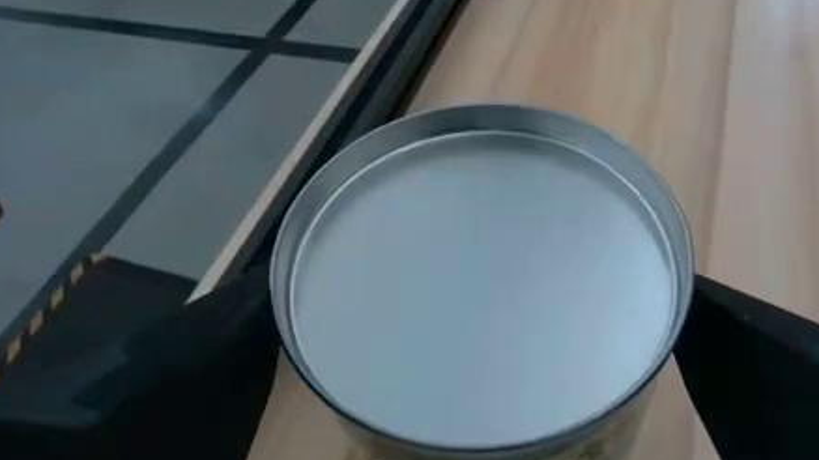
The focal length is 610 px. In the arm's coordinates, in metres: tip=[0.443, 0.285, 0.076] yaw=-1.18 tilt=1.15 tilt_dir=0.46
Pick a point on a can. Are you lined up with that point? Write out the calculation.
Can: pixel (483, 296)
Going straight down, the gripper lands at: (490, 304)
Gap right in the picture ≈ 0.000 m
Gap up in the picture ≈ -0.012 m
Picture right, in the arm's axes = (cos(yaw), sin(yaw)) = (cos(-1.18), sin(-1.18)) = (0.381, -0.925)
Picture up, in the arm's axes = (-sin(yaw), cos(yaw)) = (0.925, 0.381)
Move = gap right × picture right + gap up × picture up = 0.000 × (0.381, -0.925) + (-0.012) × (0.925, 0.381) = (-0.011, -0.005) m
Goal = tip + move = (0.443, 0.285) + (-0.011, -0.005) = (0.432, 0.280) m
Distance to move = √((-0.011)² + (-0.005)²) = 0.012 m
Lined up (within 0.02 m)? 0.012 < 0.02, so yes
